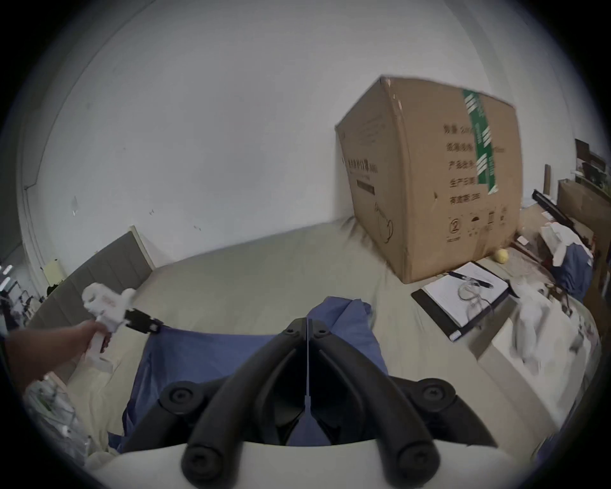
estimated depth of the point at (164, 144) (millimetres) = 750
the point at (154, 245) distance from lens (millimetres) = 1033
front-most of the point at (175, 227), the point at (192, 288) = point at (192, 288)
